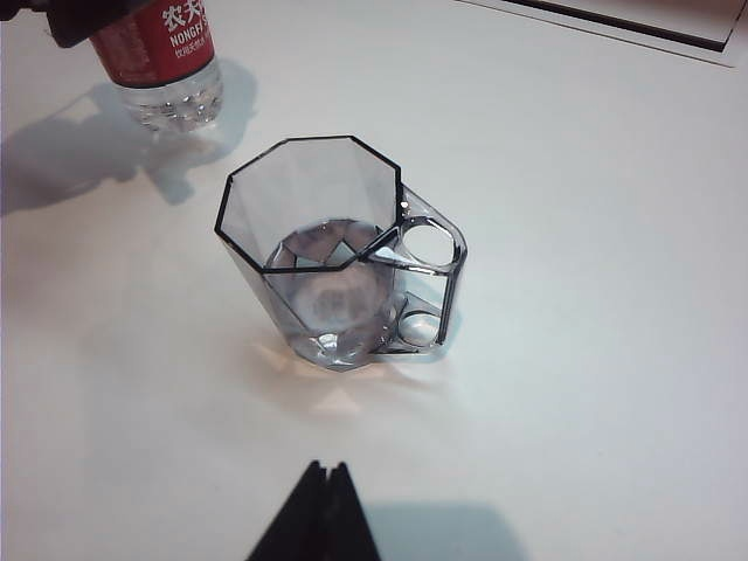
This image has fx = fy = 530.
the bottle offset from fingertips: 13 cm left, 3 cm up, 26 cm forward.
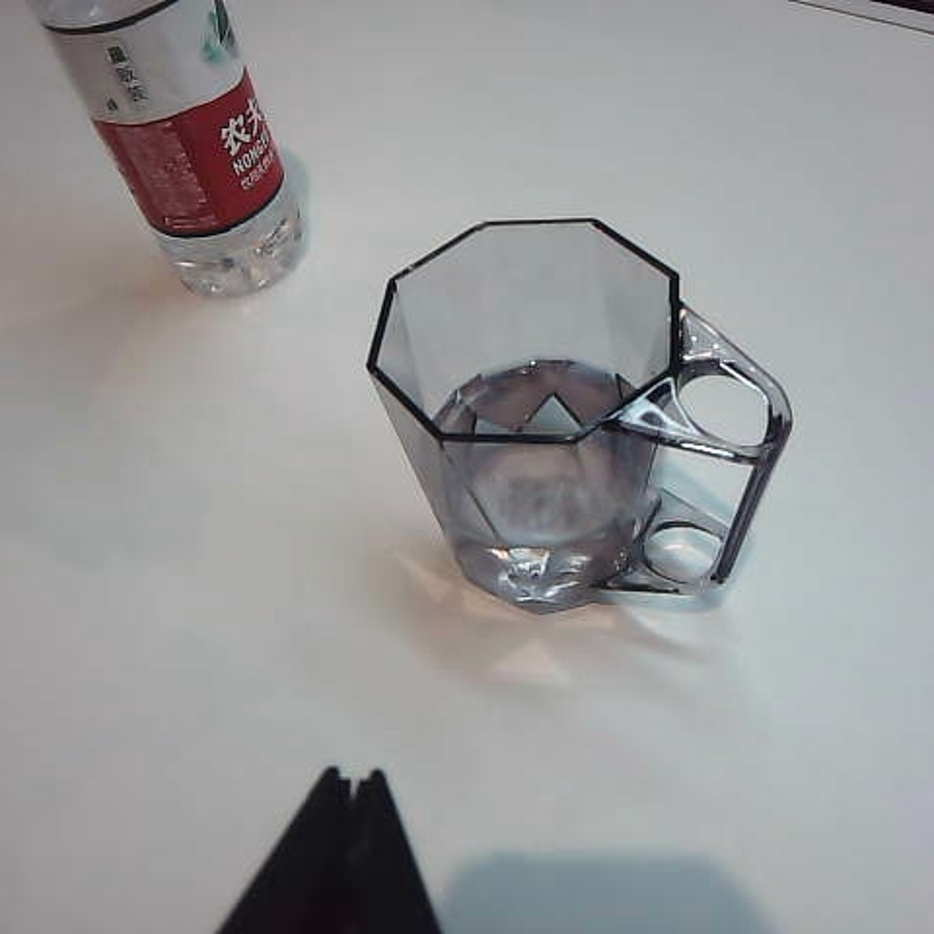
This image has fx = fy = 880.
the bottle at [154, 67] offset from fingertips: 10 cm left, 4 cm up, 27 cm forward.
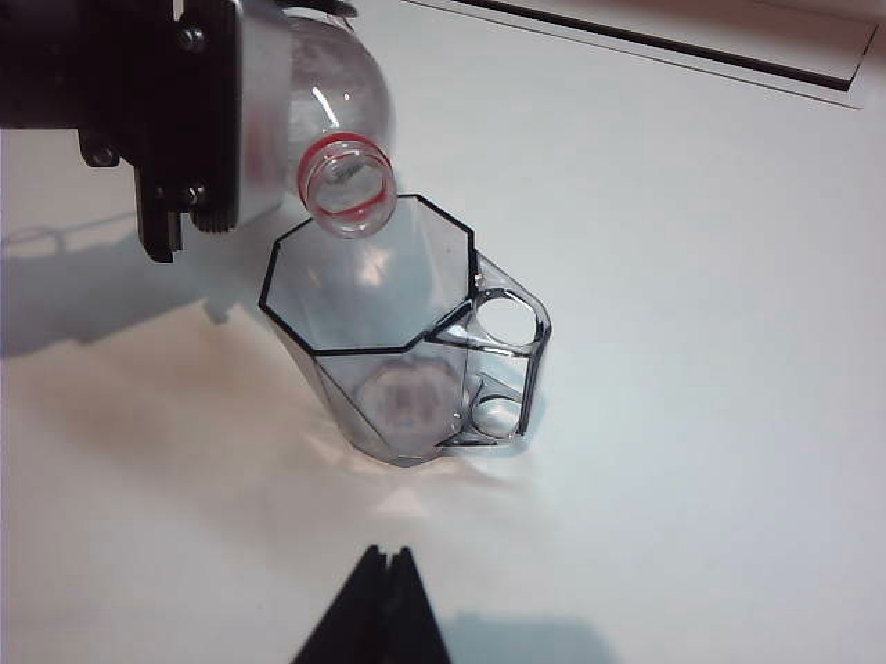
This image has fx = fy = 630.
the bottle offset from fingertips: 3 cm left, 1 cm up, 15 cm forward.
